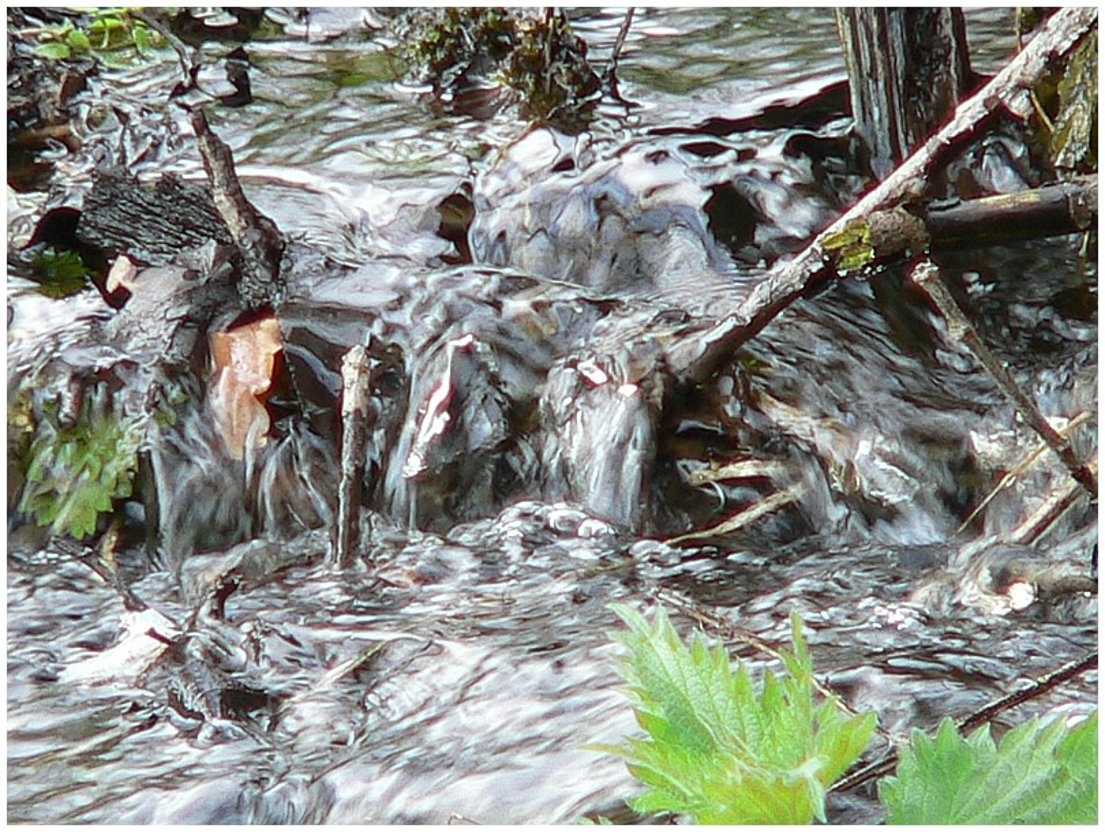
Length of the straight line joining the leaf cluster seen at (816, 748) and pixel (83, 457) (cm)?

43.0 centimeters.

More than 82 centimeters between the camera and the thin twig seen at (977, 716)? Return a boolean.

False

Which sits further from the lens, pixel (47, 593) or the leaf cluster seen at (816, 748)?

Pixel (47, 593).

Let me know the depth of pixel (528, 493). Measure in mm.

726 millimeters.

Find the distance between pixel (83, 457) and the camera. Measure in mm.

781 millimeters.

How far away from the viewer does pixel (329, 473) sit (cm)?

75.6 centimeters.

